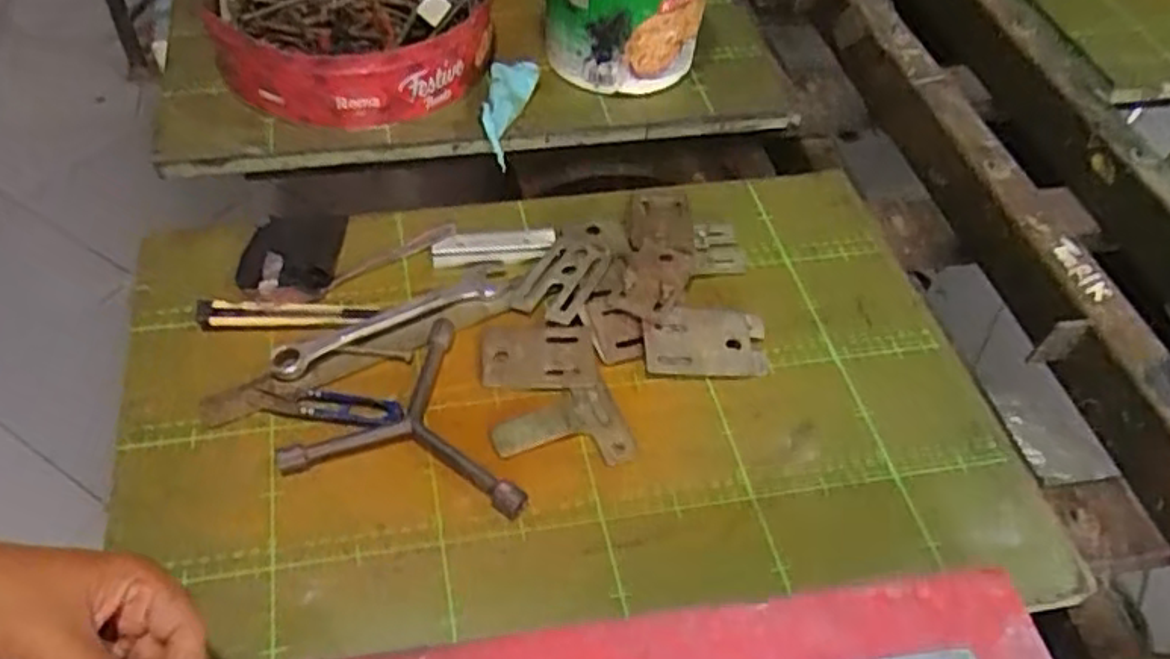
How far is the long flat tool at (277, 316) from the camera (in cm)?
61.9
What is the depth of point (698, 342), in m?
0.618
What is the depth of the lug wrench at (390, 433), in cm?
57.5
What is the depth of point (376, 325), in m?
0.621
